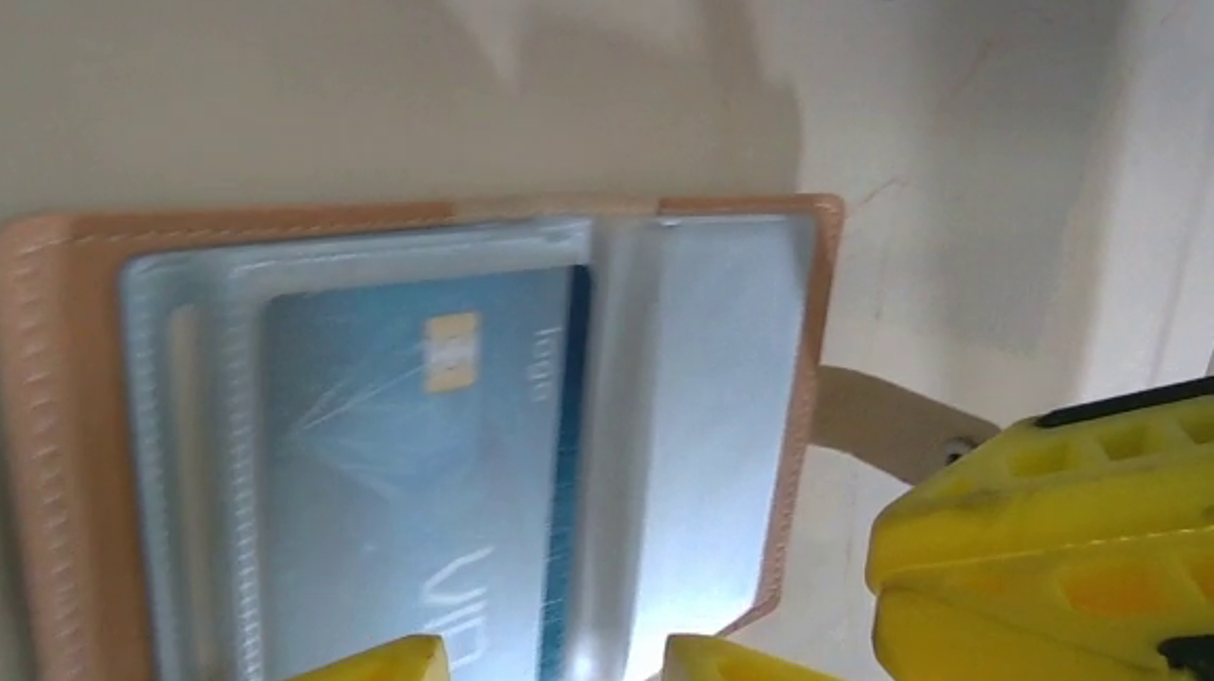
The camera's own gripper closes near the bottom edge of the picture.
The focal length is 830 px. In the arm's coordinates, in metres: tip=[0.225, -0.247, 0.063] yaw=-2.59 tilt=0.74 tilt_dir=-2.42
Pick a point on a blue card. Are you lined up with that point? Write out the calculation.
Blue card: pixel (419, 473)
Going straight down, the gripper lands at: (401, 562)
Gap right in the picture ~ 0.004 m
Gap up in the picture ~ 0.013 m
Picture right, in the arm's axes = (cos(yaw), sin(yaw)) = (cos(-2.59), sin(-2.59)) = (-0.852, -0.524)
Picture up, in the arm's axes = (-sin(yaw), cos(yaw)) = (0.524, -0.852)
Move = gap right * picture right + gap up * picture up = 0.004 * (-0.852, -0.524) + 0.013 * (0.524, -0.852) = (0.003, -0.013) m
Target = tip + move = (0.225, -0.247) + (0.003, -0.013) = (0.228, -0.260) m
Length of the move = sqrt(0.003**2 + (-0.013)**2) = 0.013 m
Lined up (within 0.02 m)? 0.013 < 0.02, so yes
